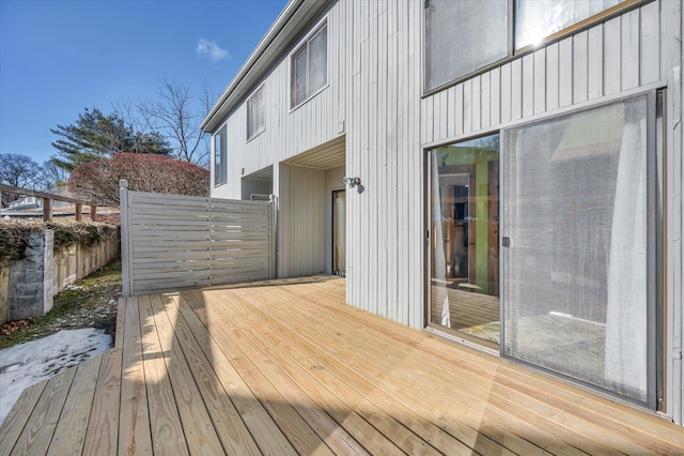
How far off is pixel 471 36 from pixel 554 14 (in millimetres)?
683

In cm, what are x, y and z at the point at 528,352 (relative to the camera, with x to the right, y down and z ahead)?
(148, 99, 232)

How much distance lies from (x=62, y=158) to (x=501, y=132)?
2387 cm

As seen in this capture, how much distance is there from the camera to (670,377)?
66.8 inches

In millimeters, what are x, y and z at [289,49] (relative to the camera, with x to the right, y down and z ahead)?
(-1096, -3685, 6055)

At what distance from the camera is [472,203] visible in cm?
284

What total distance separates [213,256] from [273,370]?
3976mm

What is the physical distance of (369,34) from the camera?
13.1 ft

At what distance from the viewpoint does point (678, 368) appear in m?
1.67

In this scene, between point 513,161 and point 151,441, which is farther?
point 513,161

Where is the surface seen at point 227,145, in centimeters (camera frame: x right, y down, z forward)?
(-373, -269, 950)

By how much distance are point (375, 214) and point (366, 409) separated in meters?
2.43

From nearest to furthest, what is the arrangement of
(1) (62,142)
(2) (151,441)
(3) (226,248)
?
(2) (151,441), (3) (226,248), (1) (62,142)

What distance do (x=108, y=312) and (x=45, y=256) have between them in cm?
113

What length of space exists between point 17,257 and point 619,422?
6.29 m

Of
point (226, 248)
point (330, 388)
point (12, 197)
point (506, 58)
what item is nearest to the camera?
point (330, 388)

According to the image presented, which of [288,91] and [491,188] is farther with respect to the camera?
[288,91]

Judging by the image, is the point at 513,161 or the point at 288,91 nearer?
the point at 513,161

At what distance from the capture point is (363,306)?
4039 millimetres

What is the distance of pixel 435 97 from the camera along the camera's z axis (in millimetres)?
3078

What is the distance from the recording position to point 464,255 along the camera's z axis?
2938 millimetres

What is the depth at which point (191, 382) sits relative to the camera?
2135mm

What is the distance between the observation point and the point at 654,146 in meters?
1.75
